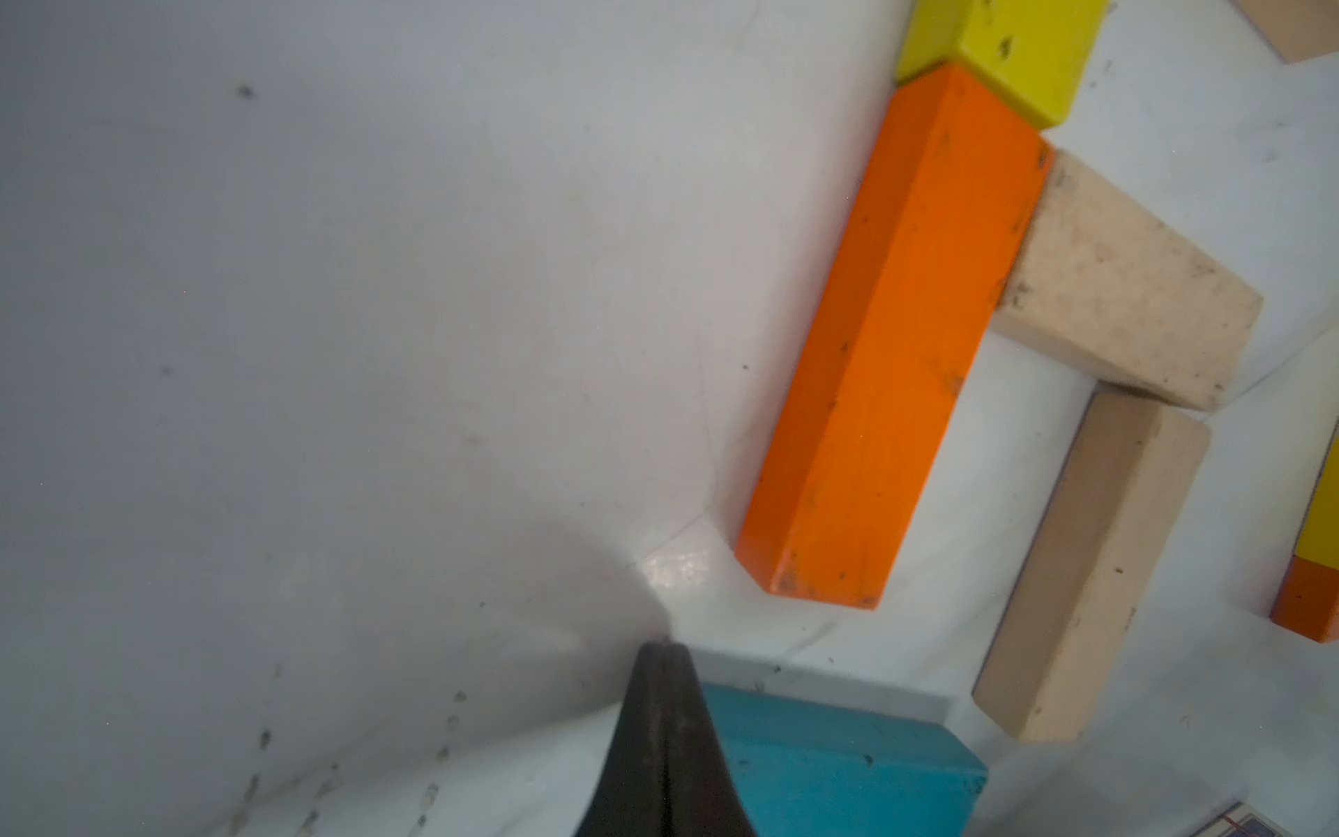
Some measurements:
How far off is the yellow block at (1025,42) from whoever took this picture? about 0.076 m
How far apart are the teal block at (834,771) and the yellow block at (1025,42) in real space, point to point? about 0.132 m
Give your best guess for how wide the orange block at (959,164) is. about 0.030 m
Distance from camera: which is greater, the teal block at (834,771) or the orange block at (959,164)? the teal block
